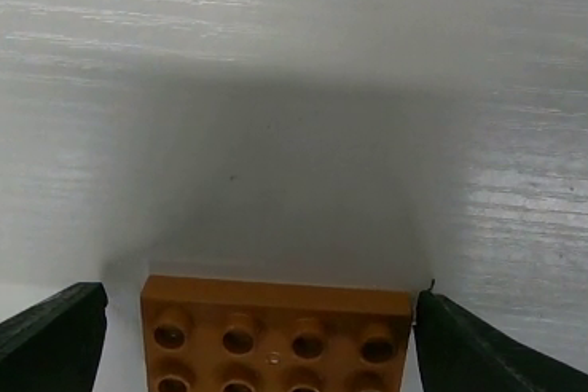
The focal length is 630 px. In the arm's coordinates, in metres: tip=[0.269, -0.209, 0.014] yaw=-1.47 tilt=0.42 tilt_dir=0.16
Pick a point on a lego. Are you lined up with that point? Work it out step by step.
Lego: at (236, 343)
Spot straight below the gripper: (254, 303)
Error right in the picture ~ -0.004 m
Error up in the picture ~ -0.009 m
Picture right, in the arm's axes = (cos(yaw), sin(yaw)) = (cos(-1.47), sin(-1.47)) = (0.101, -0.995)
Picture up, in the arm's axes = (-sin(yaw), cos(yaw)) = (0.995, 0.101)
Move = error right * picture right + error up * picture up = -0.004 * (0.101, -0.995) + (-0.009) * (0.995, 0.101) = (-0.009, 0.003) m
New position = tip + move = (0.269, -0.209) + (-0.009, 0.003) = (0.260, -0.206) m
Distance to move = sqrt((-0.009)**2 + 0.003**2) = 0.009 m
Lined up (within 0.02 m)? 0.009 < 0.02, so yes
